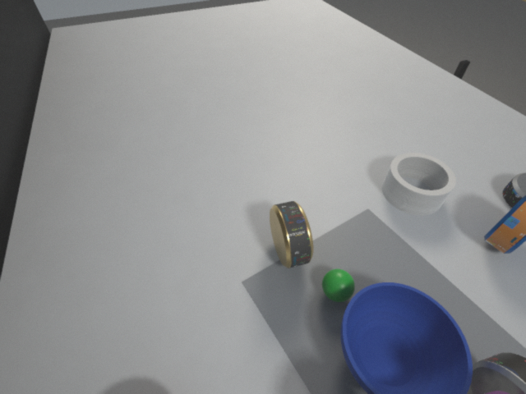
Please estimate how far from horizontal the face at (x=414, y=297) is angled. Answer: 84 degrees.
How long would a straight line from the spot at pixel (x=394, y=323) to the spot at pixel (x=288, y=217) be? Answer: 0.18 metres.
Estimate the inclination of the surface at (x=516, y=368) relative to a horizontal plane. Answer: 41 degrees.
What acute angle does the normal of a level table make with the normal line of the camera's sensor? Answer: 41 degrees.
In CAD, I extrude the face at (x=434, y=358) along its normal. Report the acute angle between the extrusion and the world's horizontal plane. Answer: 38 degrees.
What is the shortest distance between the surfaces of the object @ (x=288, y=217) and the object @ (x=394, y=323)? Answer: 0.07 metres.
